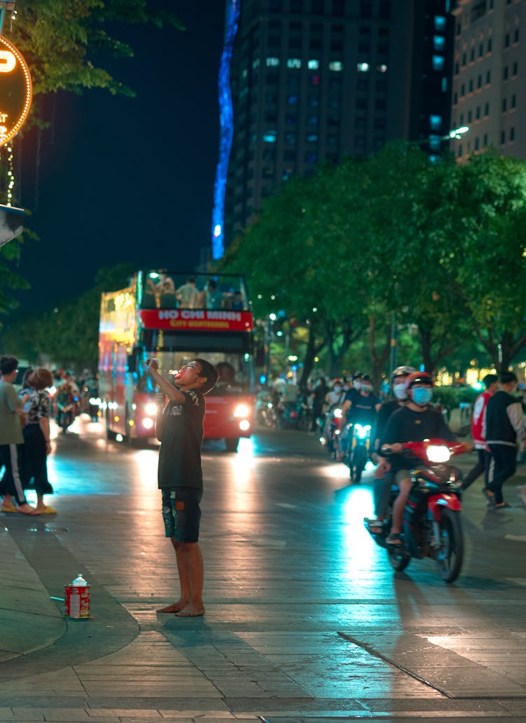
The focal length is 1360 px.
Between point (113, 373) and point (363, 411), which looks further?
point (113, 373)

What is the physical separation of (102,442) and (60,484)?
1476cm

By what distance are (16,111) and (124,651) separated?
134 inches

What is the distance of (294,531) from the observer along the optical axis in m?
15.3

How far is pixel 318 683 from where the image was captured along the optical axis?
7391 mm

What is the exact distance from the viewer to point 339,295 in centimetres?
5394

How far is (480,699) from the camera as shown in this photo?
7.07 m

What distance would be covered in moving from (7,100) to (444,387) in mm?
52697

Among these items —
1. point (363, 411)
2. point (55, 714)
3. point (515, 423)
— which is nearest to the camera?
point (55, 714)

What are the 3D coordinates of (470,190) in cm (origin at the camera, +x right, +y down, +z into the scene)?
(590, -485, 3862)

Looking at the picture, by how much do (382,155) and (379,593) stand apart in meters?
44.5

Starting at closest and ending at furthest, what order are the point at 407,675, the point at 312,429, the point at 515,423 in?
the point at 407,675, the point at 515,423, the point at 312,429

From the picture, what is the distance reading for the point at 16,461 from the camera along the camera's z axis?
52.3 feet

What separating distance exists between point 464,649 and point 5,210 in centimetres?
388

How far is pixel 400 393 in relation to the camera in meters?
13.2

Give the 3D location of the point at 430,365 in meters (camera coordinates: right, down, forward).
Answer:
(6.08, 0.13, 49.53)

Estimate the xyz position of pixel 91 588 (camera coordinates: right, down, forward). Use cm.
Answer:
(-132, 175, 1052)

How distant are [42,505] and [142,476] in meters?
6.97

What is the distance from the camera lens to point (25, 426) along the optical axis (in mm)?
16203

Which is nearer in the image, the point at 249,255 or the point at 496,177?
the point at 496,177

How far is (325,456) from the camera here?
106ft

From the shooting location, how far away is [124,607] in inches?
383

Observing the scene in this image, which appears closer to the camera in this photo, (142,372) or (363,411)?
(363,411)
